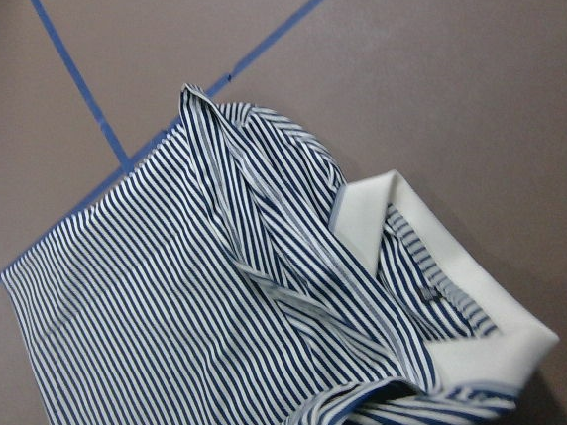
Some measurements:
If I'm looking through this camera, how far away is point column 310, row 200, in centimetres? approximately 33.1 centimetres
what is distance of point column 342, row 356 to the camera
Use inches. approximately 11.8 inches
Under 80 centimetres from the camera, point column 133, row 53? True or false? true
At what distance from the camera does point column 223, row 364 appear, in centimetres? approximately 33.9 centimetres
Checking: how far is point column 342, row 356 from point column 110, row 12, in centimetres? approximately 42.3 centimetres
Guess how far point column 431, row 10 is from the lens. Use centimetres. approximately 36.1 centimetres
